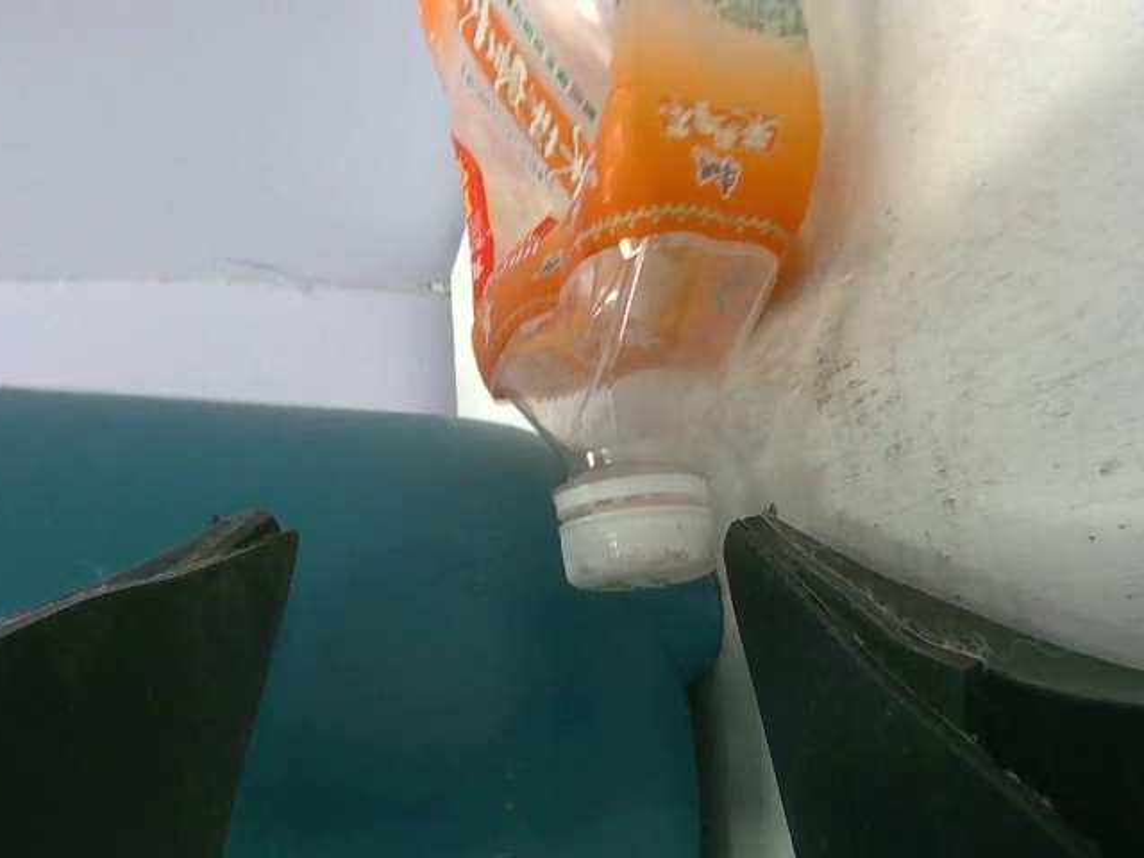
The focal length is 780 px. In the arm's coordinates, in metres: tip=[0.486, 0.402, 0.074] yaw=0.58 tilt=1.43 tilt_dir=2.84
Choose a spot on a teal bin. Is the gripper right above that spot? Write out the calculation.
Teal bin: at (476, 731)
Spot straight below the gripper: (571, 521)
Gap right in the picture ≈ -0.010 m
Gap up in the picture ≈ -0.043 m
Picture right, in the arm's axes = (cos(yaw), sin(yaw)) = (cos(0.58), sin(0.58)) = (0.836, 0.548)
Picture up, in the arm's axes = (-sin(yaw), cos(yaw)) = (-0.548, 0.836)
Move = gap right × picture right + gap up × picture up = -0.010 × (0.836, 0.548) + (-0.043) × (-0.548, 0.836) = (0.015, -0.041) m
Target = tip + move = (0.486, 0.402) + (0.015, -0.041) = (0.501, 0.361) m
Length of the move = √(0.015² + (-0.041)²) = 0.044 m
Lined up (within 0.02 m)? 0.044 ≥ 0.02, so no
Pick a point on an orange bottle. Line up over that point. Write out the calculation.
Orange bottle: at (633, 106)
Spot straight below the gripper: (571, 521)
Gap right in the picture ≈ 0.023 m
Gap up in the picture ≈ 0.072 m
Picture right, in the arm's axes = (cos(yaw), sin(yaw)) = (cos(0.58), sin(0.58)) = (0.836, 0.548)
Picture up, in the arm's axes = (-sin(yaw), cos(yaw)) = (-0.548, 0.836)
Move = gap right × picture right + gap up × picture up = 0.023 × (0.836, 0.548) + 0.072 × (-0.548, 0.836) = (-0.020, 0.073) m
Target = tip + move = (0.486, 0.402) + (-0.020, 0.073) = (0.466, 0.475) m
Length of the move = √((-0.020)² + 0.073²) = 0.076 m
Lined up before the move (within 0.02 m)? 0.076 ≥ 0.02, so no
